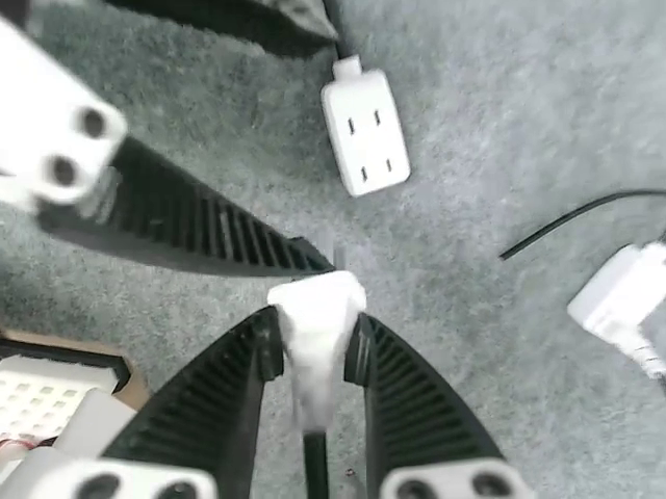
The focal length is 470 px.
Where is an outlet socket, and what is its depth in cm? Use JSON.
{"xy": [363, 129], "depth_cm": 20.4}
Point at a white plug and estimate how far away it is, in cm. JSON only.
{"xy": [314, 298], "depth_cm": 11.4}
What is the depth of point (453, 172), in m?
0.234
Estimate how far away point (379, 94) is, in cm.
20.1
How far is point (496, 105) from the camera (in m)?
0.225
